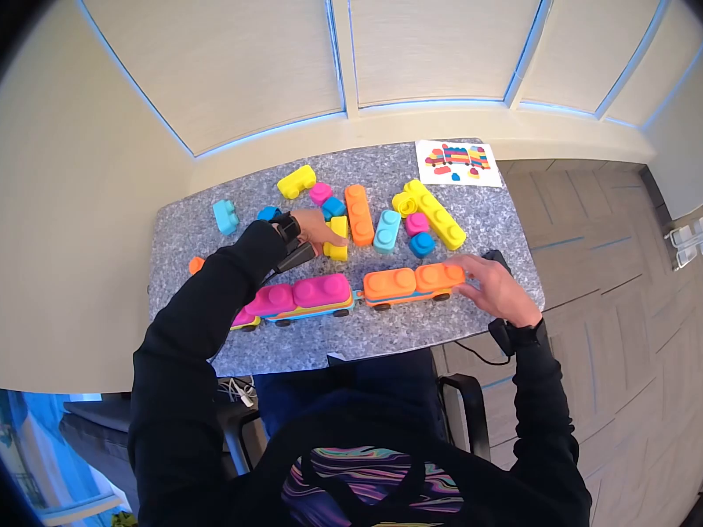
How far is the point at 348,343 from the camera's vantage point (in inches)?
20.70

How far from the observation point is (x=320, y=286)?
16.55 inches

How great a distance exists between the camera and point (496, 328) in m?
0.396

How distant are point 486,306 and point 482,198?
1.039ft

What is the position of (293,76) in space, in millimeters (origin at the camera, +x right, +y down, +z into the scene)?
(-259, -801, 937)

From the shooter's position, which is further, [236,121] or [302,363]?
[236,121]

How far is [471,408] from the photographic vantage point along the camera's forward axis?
17.78 inches

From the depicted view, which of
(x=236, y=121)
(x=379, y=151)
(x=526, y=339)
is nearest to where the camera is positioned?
(x=526, y=339)

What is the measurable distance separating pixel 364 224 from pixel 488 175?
35.2 centimetres

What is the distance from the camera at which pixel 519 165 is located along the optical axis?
4.515 feet

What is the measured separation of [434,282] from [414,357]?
0.251 metres

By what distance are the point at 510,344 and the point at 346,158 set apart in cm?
55.9

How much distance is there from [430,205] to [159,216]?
77.7 cm

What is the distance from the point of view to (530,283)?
0.518 meters

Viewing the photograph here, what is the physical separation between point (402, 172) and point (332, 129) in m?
0.690

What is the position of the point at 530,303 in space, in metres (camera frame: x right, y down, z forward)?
(0.280, 0.062, 0.354)

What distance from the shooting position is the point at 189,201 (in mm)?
670

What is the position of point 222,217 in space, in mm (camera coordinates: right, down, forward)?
(-308, -110, 586)

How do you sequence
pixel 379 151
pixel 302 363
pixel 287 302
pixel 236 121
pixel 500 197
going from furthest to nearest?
pixel 236 121 → pixel 379 151 → pixel 500 197 → pixel 302 363 → pixel 287 302

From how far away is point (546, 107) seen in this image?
43.49 inches

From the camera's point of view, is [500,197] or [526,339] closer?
[526,339]

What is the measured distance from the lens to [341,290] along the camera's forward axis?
430mm
